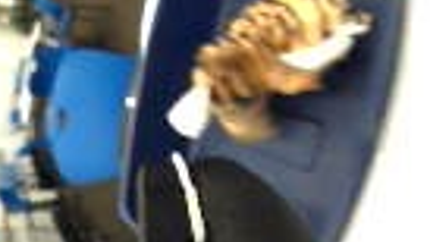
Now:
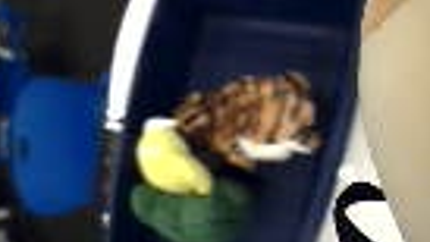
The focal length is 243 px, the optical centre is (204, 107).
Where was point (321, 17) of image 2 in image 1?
out of view
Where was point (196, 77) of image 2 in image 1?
[224, 11]
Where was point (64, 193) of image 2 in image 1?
[99, 162]
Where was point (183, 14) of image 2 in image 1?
out of view
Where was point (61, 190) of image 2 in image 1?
[96, 158]
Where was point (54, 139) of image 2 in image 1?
[91, 109]
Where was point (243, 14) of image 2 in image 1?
out of view
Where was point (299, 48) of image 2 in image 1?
out of view
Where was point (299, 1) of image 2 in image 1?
out of view
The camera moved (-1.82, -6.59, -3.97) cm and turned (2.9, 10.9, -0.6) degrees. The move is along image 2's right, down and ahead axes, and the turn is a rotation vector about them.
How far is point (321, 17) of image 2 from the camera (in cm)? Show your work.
In image 1: out of view, so can't triangulate
Depth by eye ≈ 27.3 cm
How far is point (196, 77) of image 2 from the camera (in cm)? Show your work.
In image 1: (224, 11)
Lens distortion: small
Without the rotation = (224, 11) rotated by (-2.9, -10.9, 0.6) degrees = (179, 25)
Disparity in y = 25 - 77 = -52 px
Pixels from centre = 25 - 107 = -82 px
Depth = (focal length × move down - pixels from centre × move ahead) / disparity = (243 × (-6.59) - (-82) × (-3.97)) / (-52) = (-1601.37 - 325.54) / (-52) = -1926.91 / (-52) = 37.1 cm
